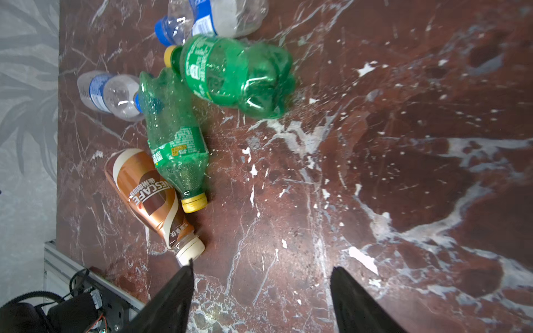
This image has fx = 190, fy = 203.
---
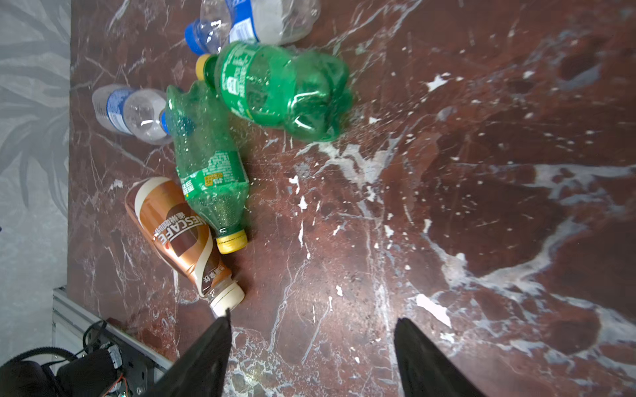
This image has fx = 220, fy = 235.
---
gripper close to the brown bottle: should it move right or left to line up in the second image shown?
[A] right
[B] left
B
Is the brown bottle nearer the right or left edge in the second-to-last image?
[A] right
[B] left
B
